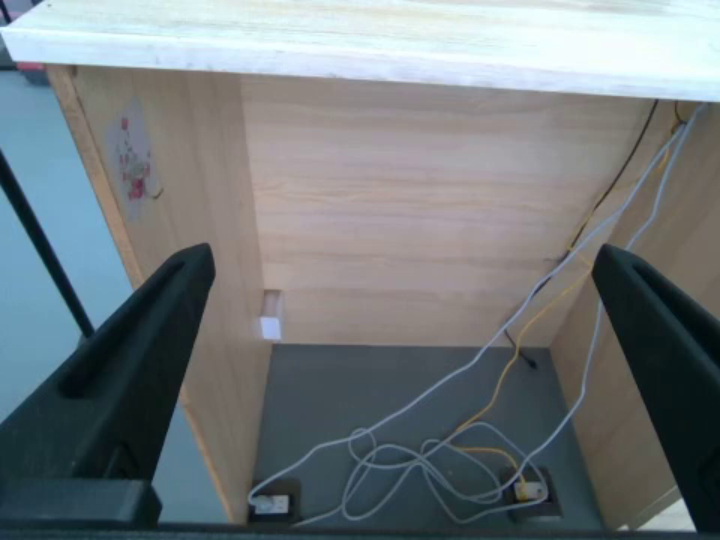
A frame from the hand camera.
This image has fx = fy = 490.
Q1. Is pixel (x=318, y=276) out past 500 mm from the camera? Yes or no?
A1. Yes

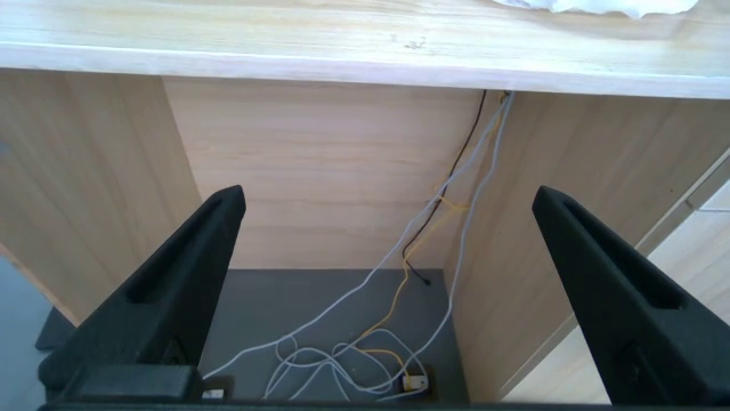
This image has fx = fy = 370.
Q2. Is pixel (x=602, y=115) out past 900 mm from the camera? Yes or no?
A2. No

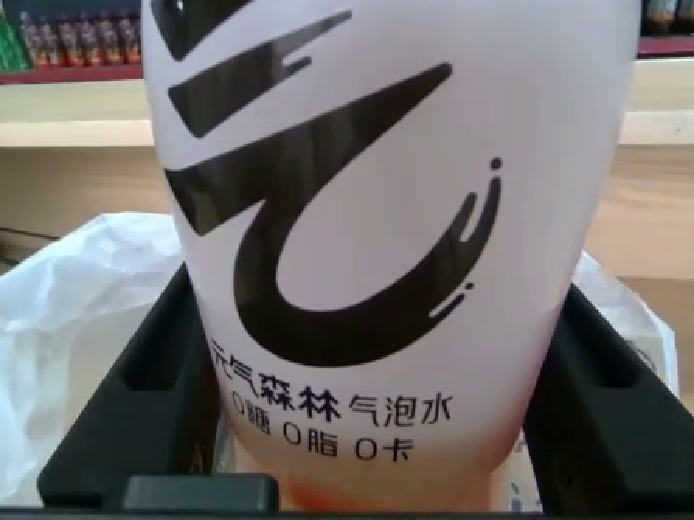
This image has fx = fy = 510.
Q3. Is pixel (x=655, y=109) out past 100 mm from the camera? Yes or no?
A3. Yes

